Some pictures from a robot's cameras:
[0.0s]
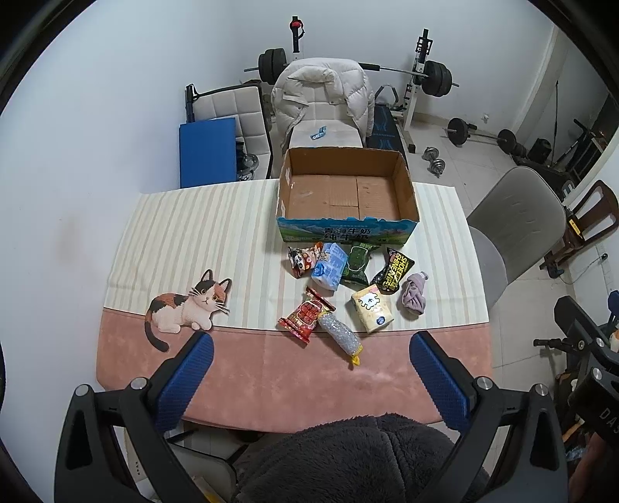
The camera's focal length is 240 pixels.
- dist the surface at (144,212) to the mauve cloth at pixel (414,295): 89.3 cm
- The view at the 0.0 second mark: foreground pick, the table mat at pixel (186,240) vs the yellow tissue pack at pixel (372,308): The yellow tissue pack
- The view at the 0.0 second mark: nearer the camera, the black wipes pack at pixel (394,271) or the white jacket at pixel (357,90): The black wipes pack
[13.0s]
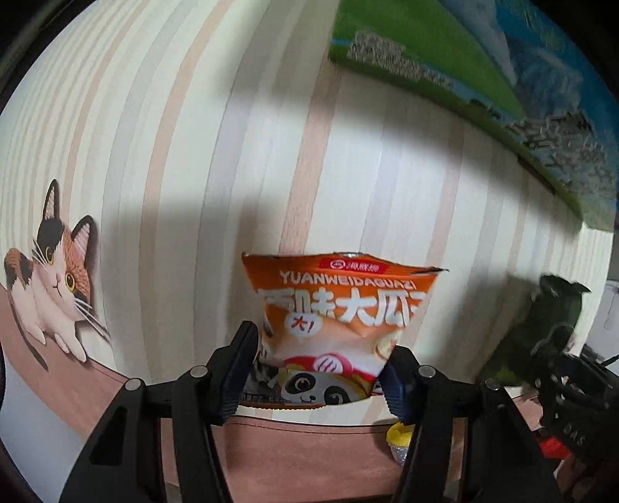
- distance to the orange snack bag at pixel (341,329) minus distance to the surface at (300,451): -6.9 cm
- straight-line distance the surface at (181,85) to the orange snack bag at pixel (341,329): 14.3 cm
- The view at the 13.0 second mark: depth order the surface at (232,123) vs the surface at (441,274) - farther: The surface at (441,274)
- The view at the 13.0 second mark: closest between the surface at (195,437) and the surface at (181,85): The surface at (195,437)
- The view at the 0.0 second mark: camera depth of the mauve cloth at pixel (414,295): 49.8 cm
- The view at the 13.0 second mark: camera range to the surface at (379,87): 9.6 cm
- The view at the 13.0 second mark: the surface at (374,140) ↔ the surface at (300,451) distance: 22.3 cm
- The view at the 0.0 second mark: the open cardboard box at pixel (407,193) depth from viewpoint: 56.6 cm
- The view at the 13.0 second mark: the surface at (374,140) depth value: 10.2 cm
